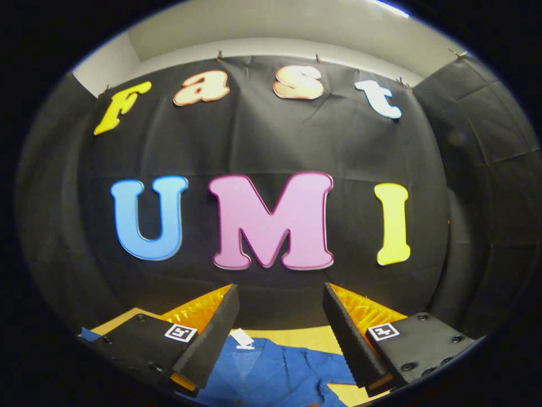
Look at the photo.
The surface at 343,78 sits five hundred ninety-three millimetres from the camera.
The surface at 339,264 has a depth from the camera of four hundred ninety-three millimetres.
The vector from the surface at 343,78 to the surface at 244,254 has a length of nine hundred twenty-four millimetres.
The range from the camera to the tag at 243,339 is four hundred thirty-four millimetres.
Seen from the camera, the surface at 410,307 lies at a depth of four hundred ninety-seven millimetres.
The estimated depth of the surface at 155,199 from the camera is five hundred ten millimetres.
